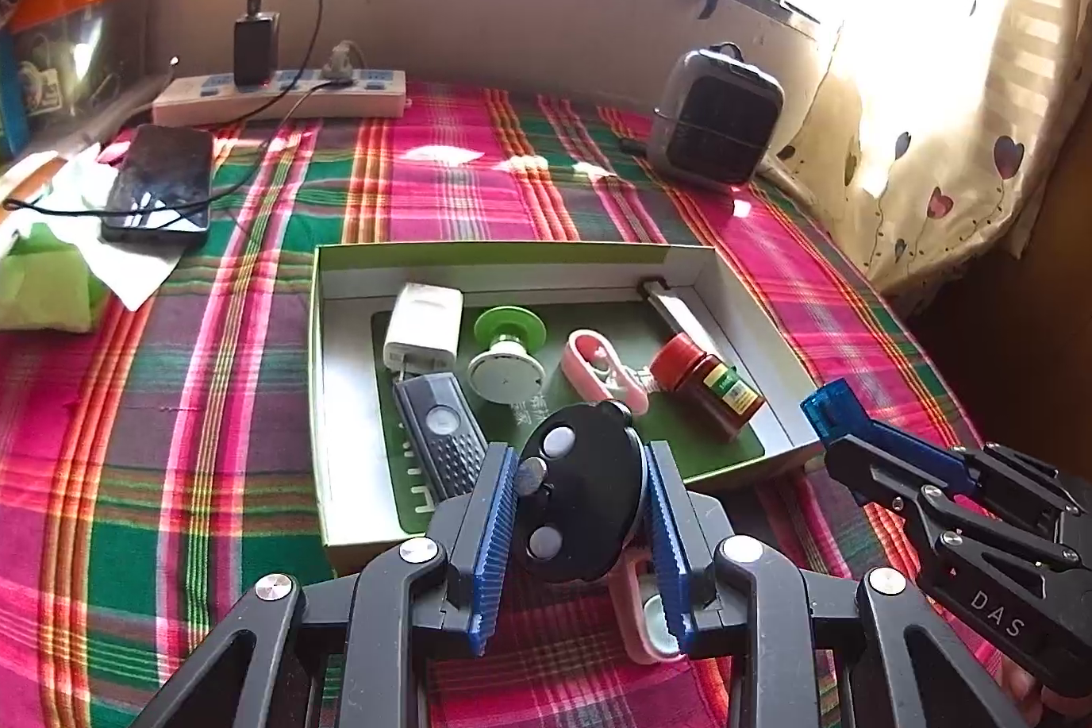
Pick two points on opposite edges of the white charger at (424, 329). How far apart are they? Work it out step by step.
True size ≈ 3.3 cm
Endpoints: (388, 325), (459, 334)
Apparent size = √((459 - 388)² + (334 - 325)²) = 72 px
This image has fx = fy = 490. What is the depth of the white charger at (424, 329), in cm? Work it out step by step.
Depth = focal length × true size / apparent size = 490 × 3.3 / 72 = 22.5 cm
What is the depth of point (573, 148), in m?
0.46
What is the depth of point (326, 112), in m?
0.37
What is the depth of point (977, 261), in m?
0.77
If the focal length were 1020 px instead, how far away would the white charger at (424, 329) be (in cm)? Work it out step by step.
Depth = focal length × true size / apparent size = 1020 × 3.3 / 72 = 46.8 cm
